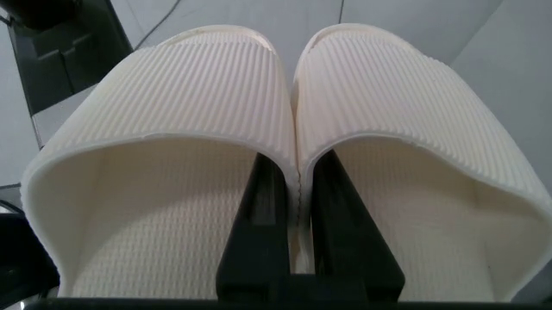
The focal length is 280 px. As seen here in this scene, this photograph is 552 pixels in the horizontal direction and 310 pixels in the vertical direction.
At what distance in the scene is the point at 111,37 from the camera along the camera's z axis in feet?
1.26

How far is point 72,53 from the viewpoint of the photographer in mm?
382

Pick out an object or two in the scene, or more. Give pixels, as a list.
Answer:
- cream ribbed foam slippers [207,112]

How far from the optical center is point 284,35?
82.9cm

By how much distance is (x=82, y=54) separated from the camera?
15.01 inches

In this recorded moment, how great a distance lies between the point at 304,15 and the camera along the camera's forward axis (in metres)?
0.83

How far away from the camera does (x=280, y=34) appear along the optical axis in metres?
0.83
